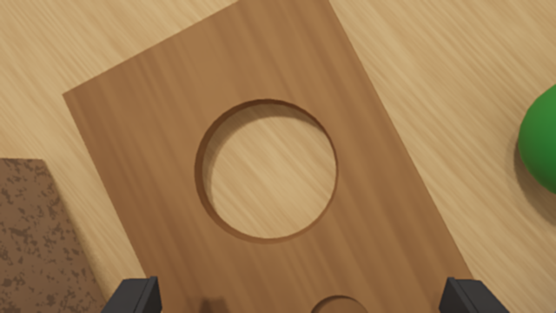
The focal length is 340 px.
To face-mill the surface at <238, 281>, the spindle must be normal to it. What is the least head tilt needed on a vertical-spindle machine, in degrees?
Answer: 0 deg
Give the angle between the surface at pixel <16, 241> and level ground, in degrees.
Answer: 90 deg
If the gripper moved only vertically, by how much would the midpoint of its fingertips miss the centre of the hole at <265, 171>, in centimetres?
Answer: 3.6 centimetres
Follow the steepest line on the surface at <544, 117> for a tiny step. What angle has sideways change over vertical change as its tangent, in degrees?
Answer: 13 deg
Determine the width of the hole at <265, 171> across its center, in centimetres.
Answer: 5.3 centimetres
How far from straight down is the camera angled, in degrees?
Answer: 4 deg
